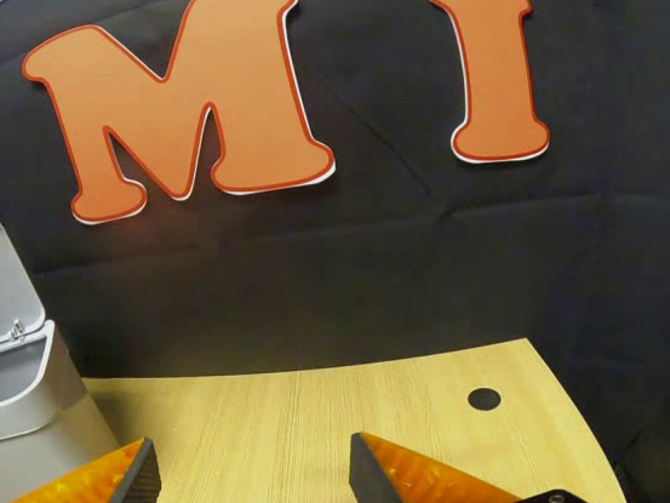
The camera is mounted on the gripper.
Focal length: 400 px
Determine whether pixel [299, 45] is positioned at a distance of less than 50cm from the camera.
yes
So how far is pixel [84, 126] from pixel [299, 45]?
I get 28.5cm.
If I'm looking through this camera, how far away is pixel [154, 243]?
Around 48.6cm.
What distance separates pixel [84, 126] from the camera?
Approximately 38.9cm.
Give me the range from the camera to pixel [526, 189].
About 50.8cm.
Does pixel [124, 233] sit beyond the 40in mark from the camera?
no
